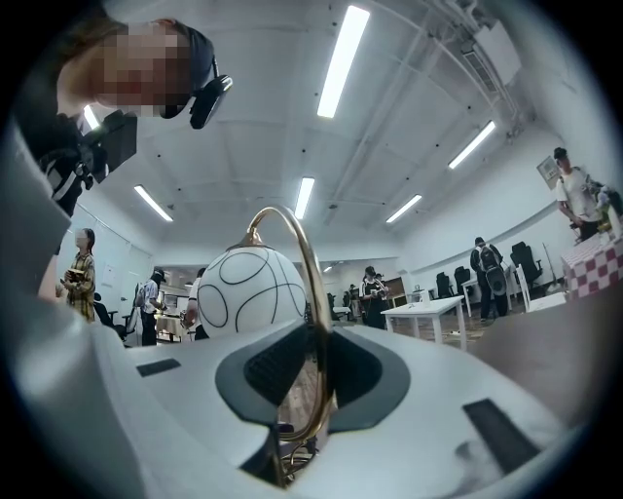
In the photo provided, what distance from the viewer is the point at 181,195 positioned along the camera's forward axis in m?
2.872

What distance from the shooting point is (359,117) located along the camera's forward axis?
73.48 inches

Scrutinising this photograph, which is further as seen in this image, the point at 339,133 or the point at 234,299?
the point at 339,133

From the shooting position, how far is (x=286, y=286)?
5.61 inches

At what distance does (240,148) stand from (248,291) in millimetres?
3174

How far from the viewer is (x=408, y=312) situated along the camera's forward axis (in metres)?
1.359

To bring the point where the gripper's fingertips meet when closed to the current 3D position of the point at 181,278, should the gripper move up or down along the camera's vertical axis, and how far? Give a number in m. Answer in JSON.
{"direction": "down", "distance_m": 1.443}

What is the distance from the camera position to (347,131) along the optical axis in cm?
211.3

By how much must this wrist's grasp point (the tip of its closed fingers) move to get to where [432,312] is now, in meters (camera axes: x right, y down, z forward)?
(1.109, 0.545, 0.962)

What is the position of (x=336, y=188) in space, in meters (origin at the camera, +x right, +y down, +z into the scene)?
(0.566, -1.435, 3.411)

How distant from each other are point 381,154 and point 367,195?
3.883ft

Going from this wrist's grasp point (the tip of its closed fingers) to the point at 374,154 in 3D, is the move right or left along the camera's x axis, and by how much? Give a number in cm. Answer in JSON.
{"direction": "right", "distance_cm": 111.8}

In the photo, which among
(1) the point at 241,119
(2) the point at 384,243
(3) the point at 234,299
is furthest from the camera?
(2) the point at 384,243

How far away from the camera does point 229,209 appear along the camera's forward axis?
370.6 cm

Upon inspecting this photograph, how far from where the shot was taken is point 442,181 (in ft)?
9.602

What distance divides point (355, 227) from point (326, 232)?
3.515 ft

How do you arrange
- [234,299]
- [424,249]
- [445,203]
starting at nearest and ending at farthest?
1. [234,299]
2. [445,203]
3. [424,249]

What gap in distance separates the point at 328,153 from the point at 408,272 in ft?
14.712

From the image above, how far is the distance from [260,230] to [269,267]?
417.7 centimetres

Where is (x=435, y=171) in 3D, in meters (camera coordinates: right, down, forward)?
(2.921, -1.823, 2.662)

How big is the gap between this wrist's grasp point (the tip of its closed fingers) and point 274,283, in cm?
4.4

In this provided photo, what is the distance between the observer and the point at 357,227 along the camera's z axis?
477.0 centimetres

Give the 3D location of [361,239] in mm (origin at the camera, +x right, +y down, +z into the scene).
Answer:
(1594, -270, 4682)

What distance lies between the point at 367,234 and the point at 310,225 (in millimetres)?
1983

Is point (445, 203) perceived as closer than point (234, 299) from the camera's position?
No

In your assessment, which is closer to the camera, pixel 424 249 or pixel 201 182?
pixel 201 182

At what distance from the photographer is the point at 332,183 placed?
3263mm
